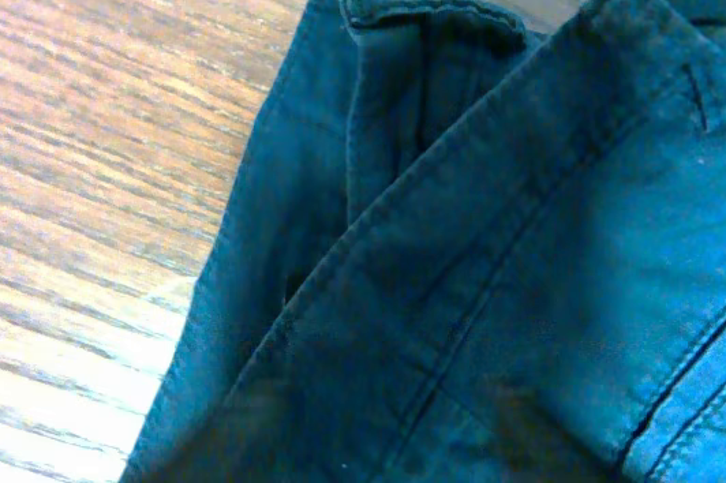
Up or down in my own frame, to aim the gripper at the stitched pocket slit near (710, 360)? Move the gripper down.
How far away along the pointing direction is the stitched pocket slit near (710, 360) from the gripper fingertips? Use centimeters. Close to 3.9 cm.
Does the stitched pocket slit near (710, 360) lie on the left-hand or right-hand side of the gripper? Looks like right.
